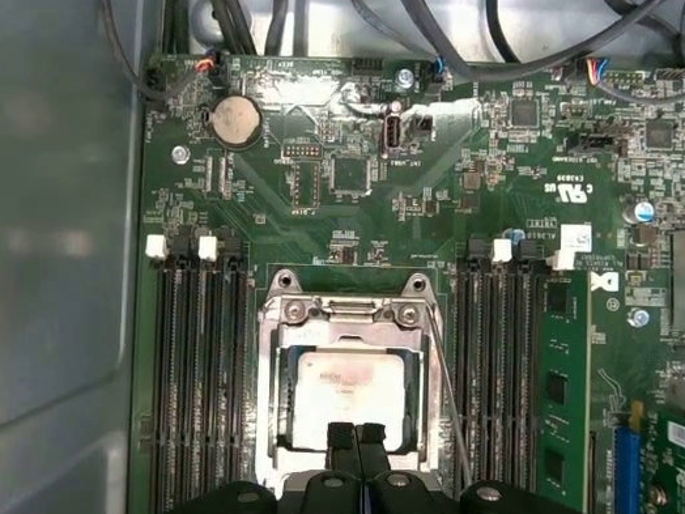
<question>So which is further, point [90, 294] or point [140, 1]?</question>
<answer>Point [140, 1].</answer>
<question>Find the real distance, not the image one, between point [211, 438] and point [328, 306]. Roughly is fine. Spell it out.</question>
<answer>Seven centimetres.</answer>
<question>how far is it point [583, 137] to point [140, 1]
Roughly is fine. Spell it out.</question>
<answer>Nineteen centimetres.</answer>
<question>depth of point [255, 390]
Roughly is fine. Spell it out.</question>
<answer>Twenty-one centimetres.</answer>
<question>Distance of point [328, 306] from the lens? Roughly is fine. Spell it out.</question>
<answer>Twenty-one centimetres.</answer>
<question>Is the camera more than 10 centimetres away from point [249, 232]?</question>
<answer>Yes.</answer>
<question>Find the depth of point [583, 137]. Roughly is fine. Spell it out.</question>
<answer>Twenty-one centimetres.</answer>
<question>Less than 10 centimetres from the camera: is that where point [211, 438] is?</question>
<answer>No.</answer>
